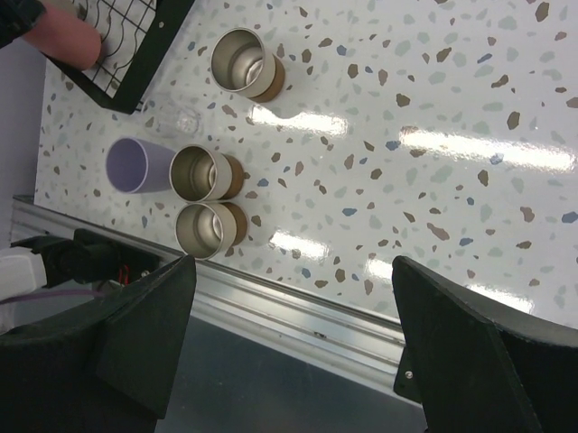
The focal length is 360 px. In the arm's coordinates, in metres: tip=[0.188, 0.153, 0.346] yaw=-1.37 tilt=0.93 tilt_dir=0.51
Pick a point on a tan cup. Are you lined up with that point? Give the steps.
Tan cup: pixel (246, 69)
Going straight down, the gripper lands at: (393, 233)
Offset right in the picture ≈ -0.201 m
Offset up in the picture ≈ 0.231 m
Picture right, in the arm's axes = (cos(yaw), sin(yaw)) = (cos(-1.37), sin(-1.37)) = (0.199, -0.980)
Picture up, in the arm's axes = (-sin(yaw), cos(yaw)) = (0.980, 0.199)
Move = offset right · picture right + offset up · picture up = -0.201 · (0.199, -0.980) + 0.231 · (0.980, 0.199) = (0.186, 0.243) m
Goal = tip + move = (0.188, 0.153) + (0.186, 0.243) = (0.374, 0.396) m
Distance to move = √(0.186² + 0.243²) = 0.306 m
Lined up (within 0.02 m)? 0.306 ≥ 0.02, so no
